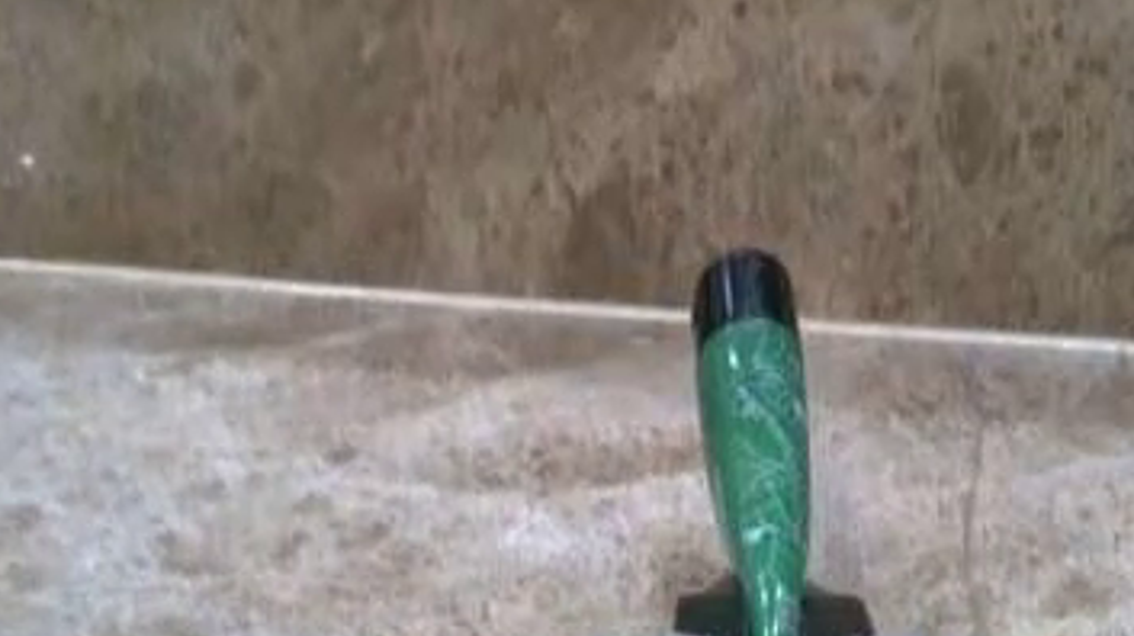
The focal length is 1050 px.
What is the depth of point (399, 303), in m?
0.39
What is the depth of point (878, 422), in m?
0.32
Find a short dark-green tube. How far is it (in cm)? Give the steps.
Location: (753, 464)
Opposite edges: (715, 501), (811, 493)
Size in the image = √((811 - 715)² + (501 - 493)²) = 96 px
True size ≈ 1.9 cm
Depth = focal length × true size / size in the image = 1050 × 1.9 / 96 = 20.8 cm
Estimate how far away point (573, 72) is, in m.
0.36
